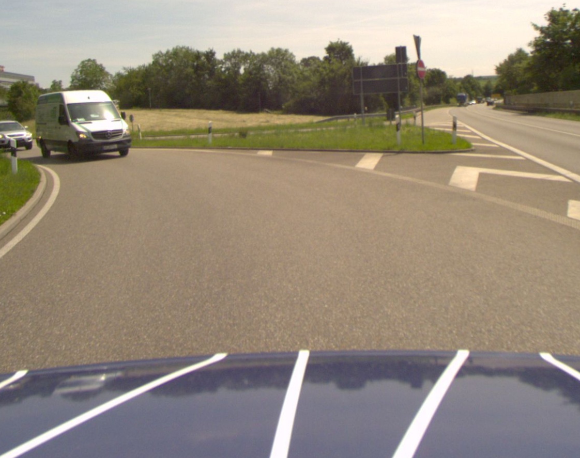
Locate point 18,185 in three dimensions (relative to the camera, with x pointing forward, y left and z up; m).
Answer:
(10.98, 6.17, 1.04)

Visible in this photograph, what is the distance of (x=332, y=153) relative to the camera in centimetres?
1495

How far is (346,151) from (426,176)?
477cm

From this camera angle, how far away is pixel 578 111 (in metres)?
32.6

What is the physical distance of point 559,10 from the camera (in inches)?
1747

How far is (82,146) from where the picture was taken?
52.2 feet

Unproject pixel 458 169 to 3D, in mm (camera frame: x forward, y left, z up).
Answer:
(11124, -4047, 1430)

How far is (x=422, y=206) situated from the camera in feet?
24.8

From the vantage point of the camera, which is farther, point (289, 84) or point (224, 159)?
point (289, 84)

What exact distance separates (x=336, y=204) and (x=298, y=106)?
55.2m

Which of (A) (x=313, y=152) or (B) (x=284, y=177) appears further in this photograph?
(A) (x=313, y=152)

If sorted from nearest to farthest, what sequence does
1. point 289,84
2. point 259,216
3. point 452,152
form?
point 259,216
point 452,152
point 289,84

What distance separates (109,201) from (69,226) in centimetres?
195

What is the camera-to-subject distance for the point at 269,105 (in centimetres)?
6821

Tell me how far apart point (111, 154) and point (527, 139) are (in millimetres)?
16384

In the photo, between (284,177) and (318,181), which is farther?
(284,177)

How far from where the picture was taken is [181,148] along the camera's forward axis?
62.8 feet

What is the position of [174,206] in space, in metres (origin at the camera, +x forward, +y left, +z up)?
(8.60, 2.04, 0.44)

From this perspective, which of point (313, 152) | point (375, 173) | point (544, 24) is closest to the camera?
point (375, 173)

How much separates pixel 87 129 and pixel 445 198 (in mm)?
12834

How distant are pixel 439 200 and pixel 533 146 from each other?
9.92 m

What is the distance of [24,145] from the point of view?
25.1 metres

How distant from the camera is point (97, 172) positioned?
14150 mm
